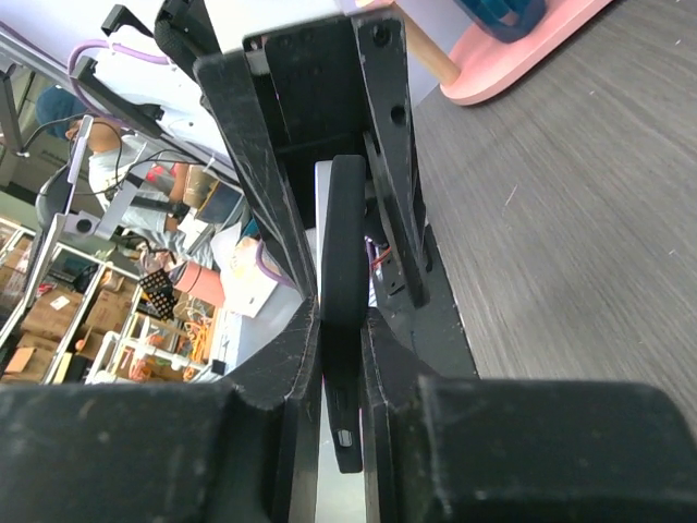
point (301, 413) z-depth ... 7.2 cm
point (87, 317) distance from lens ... 346.9 cm
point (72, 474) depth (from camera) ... 3.0 cm
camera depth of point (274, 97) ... 19.6 cm
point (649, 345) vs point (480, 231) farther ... Point (480, 231)
